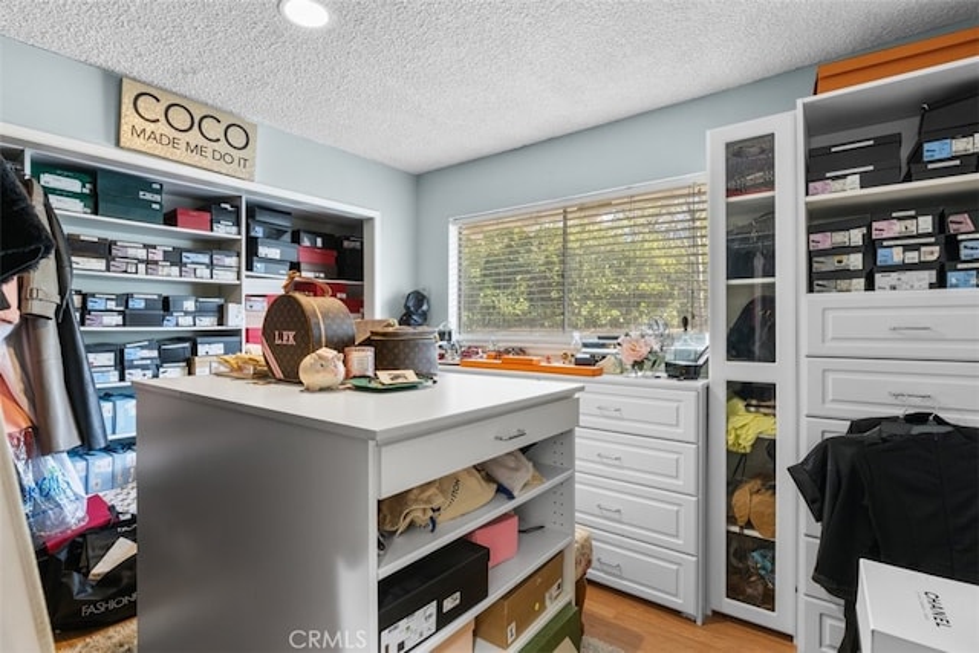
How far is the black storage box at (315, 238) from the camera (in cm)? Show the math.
Edges: (292, 236), (338, 242)
Physical size ~ 32.4 cm
Size in pixels = sqrt((338 - 292)**2 + (242 - 236)**2) = 46 px
Focal length ~ 490 px
Distance = focal length * physical size / size in pixels = 490 * 32.4 / 46 = 345.1 cm
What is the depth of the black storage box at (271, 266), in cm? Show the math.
Edges: (247, 264), (289, 269)
Physical size ~ 26.7 cm
Size in pixels = sqrt((289 - 247)**2 + (269 - 264)**2) = 42 px
Distance = focal length * physical size / size in pixels = 490 * 26.7 / 42 = 311.5 cm
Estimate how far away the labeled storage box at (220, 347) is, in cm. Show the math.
Edges: (193, 346), (241, 345)
Physical size ~ 27.3 cm
Size in pixels = sqrt((241 - 193)**2 + (346 - 345)**2) = 48 px
Distance = focal length * physical size / size in pixels = 490 * 27.3 / 48 = 278.7 cm
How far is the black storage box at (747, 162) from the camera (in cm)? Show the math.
Edges: (751, 137), (750, 194)
Physical size ~ 23.4 cm
Size in pixels = sqrt((751 - 750)**2 + (194 - 137)**2) = 57 px
Distance = focal length * physical size / size in pixels = 490 * 23.4 / 57 = 201.2 cm
